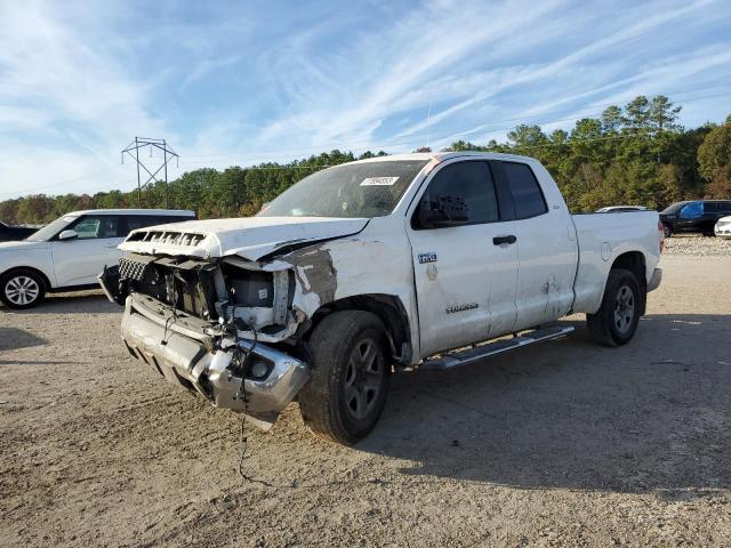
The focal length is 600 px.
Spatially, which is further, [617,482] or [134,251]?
[134,251]

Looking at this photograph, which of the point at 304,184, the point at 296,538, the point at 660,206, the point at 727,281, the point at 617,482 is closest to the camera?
the point at 296,538

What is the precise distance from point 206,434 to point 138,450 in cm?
46

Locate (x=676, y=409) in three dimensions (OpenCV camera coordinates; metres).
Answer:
(2.41, 1.05, 4.65)

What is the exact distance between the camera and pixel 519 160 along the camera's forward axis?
5742 mm

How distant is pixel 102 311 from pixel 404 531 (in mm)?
8364

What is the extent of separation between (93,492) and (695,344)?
6.27 meters

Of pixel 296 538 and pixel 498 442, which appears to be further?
pixel 498 442

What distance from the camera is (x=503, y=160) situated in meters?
5.52

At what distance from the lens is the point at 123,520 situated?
307cm

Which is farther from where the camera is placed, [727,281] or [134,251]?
[727,281]

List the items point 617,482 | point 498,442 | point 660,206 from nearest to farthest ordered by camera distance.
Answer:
point 617,482 → point 498,442 → point 660,206

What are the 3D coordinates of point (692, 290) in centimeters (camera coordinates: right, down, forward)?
(596, 30, 1095)

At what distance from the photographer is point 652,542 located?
9.26ft

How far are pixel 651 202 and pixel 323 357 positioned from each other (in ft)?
201

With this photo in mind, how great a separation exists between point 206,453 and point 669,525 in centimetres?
270

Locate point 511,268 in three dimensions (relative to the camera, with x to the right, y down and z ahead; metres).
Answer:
(1.23, -0.04, 5.08)

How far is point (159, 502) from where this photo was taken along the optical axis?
10.6 feet

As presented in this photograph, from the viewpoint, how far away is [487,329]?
4.93m

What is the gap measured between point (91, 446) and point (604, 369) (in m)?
4.53

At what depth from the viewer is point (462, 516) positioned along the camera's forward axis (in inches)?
122

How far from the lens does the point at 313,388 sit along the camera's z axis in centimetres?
368

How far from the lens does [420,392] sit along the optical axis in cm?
516
